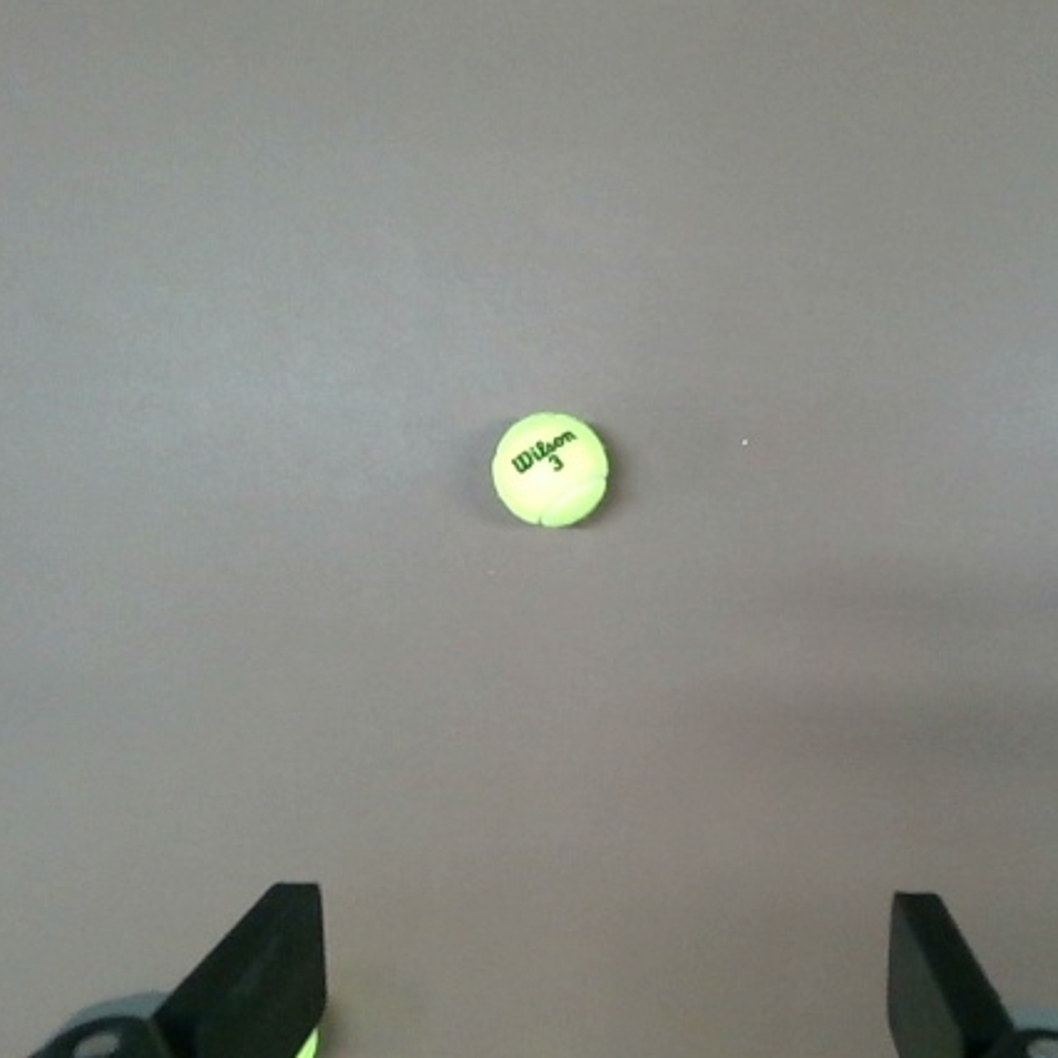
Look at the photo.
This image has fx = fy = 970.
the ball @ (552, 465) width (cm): 6.7
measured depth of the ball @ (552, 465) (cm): 55.6
